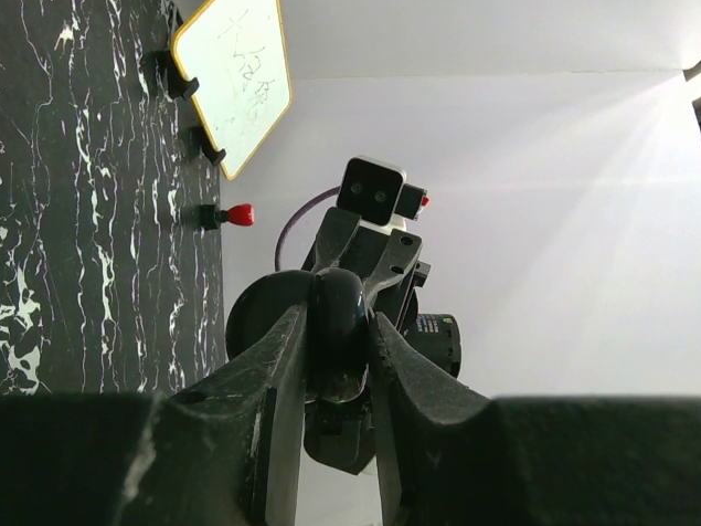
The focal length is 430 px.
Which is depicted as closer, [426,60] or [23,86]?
[23,86]

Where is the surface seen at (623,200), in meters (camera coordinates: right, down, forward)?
(0.525, -0.120, 0.835)

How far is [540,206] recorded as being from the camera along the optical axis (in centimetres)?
83.3

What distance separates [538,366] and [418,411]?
0.81m

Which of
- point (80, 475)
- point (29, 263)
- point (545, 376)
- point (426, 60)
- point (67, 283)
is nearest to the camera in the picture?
point (80, 475)

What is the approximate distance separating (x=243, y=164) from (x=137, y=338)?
0.43 meters

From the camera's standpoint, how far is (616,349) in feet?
2.58

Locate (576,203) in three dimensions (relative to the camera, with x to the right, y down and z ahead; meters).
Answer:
(0.434, -0.113, 0.834)

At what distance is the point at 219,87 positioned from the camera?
23.73 inches

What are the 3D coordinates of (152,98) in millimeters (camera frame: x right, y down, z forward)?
(-230, -191, 497)

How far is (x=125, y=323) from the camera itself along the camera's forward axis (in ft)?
1.30

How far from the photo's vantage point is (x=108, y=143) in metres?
0.39

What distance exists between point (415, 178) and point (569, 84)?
0.38m

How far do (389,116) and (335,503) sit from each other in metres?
0.74

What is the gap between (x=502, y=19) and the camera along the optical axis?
28.97 inches

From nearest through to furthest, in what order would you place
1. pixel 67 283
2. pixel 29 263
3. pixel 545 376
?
1. pixel 29 263
2. pixel 67 283
3. pixel 545 376

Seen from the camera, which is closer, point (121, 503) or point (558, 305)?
point (121, 503)

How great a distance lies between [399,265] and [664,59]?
0.94 metres

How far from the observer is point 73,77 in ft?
1.10

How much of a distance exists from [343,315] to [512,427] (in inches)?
4.18

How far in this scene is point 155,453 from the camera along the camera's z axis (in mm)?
38

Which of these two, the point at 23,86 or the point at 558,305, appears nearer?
the point at 23,86

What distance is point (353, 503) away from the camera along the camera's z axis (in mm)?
769
